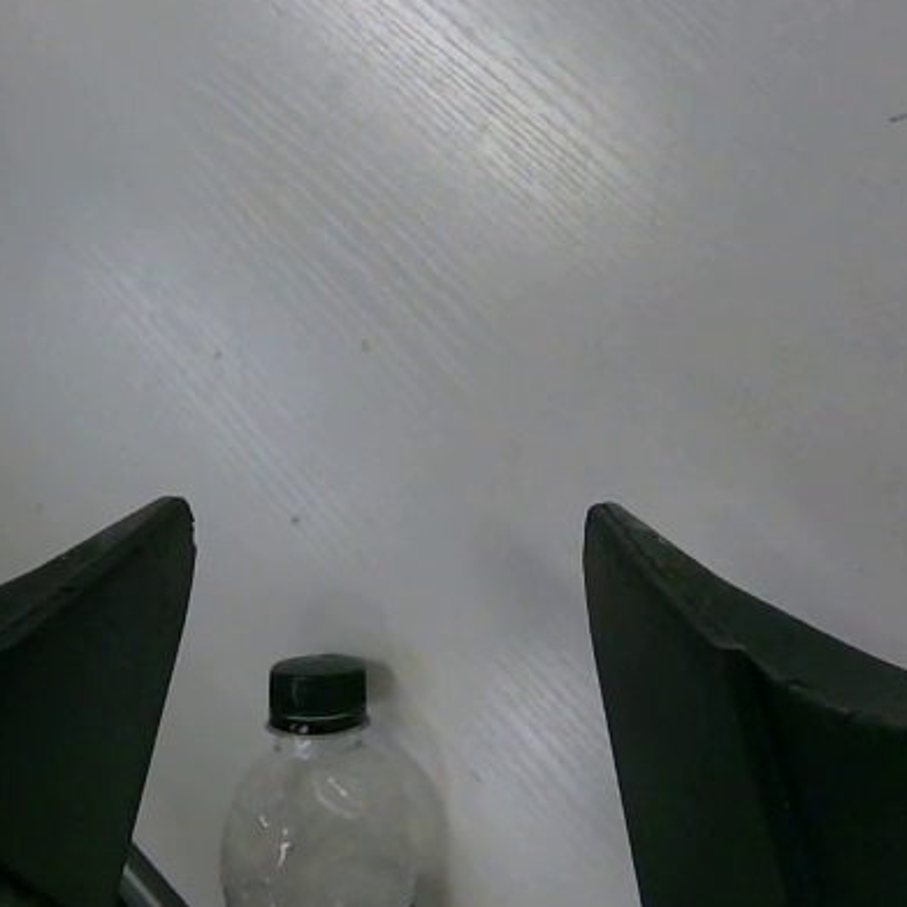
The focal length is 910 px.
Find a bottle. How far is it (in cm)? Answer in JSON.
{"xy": [318, 850], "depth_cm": 25.6}
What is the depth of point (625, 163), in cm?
25.6
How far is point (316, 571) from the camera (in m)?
0.296
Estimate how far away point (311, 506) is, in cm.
29.4
